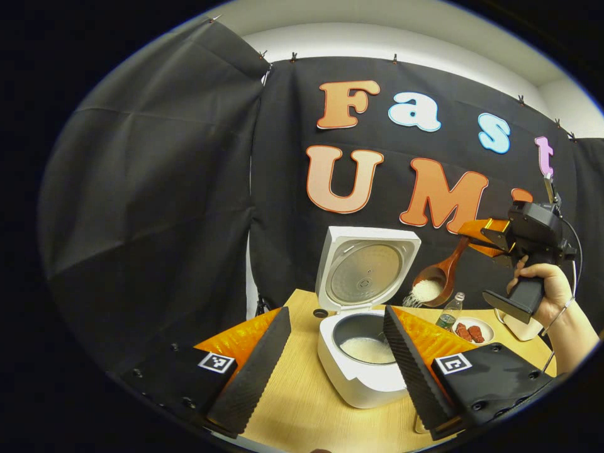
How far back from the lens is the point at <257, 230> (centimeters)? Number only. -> 98.7
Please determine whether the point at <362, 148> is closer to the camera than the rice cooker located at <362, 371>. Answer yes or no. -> No
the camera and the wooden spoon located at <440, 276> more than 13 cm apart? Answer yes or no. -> Yes
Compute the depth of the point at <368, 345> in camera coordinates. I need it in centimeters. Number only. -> 42.9
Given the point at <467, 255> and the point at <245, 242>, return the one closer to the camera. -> point at <467, 255>
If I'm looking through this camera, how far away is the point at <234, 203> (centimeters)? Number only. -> 87.2
